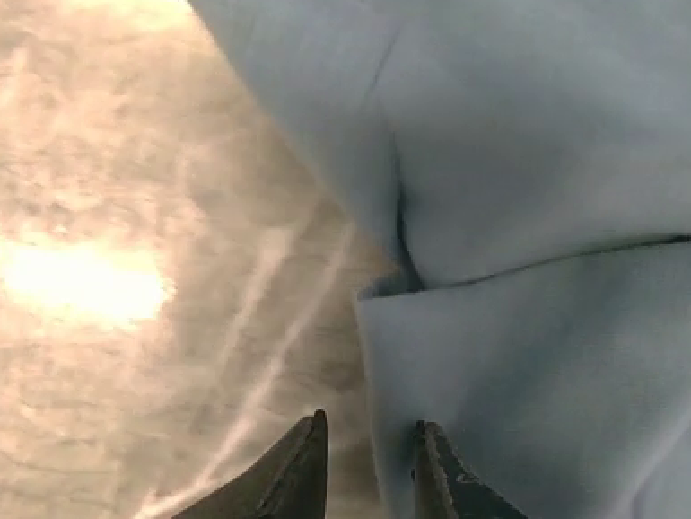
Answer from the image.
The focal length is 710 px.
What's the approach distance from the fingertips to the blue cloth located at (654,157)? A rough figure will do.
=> roughly 5 cm
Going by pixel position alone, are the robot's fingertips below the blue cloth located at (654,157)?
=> yes
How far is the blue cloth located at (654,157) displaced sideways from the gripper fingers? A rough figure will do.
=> 6 cm right
